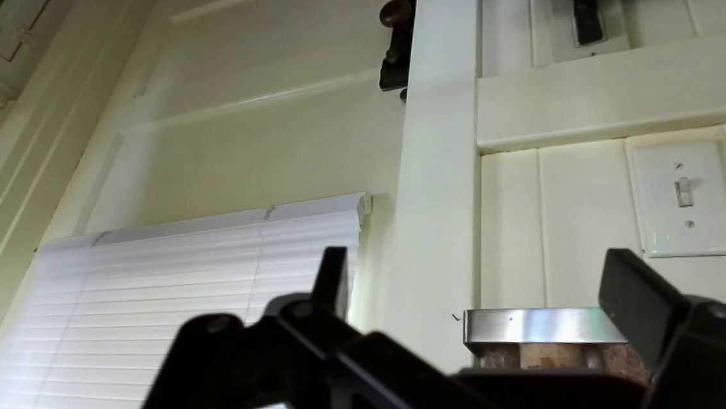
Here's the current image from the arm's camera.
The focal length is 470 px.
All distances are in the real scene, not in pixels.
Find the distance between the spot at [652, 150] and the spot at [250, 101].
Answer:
0.730 m
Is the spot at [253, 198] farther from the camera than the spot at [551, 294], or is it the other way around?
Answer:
The spot at [253, 198]
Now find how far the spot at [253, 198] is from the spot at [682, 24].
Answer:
0.640 m
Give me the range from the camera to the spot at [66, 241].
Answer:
0.944 m
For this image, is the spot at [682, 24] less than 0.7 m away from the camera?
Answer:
Yes
